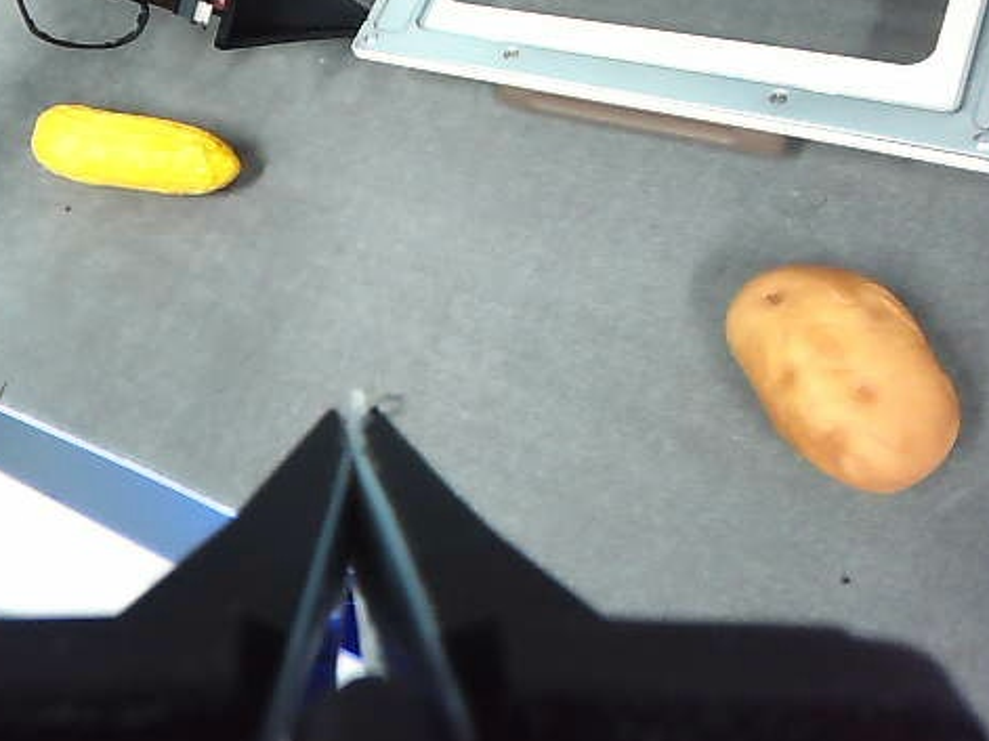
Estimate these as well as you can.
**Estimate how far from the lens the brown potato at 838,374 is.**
13.3 in

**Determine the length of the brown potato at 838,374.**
3.5 in

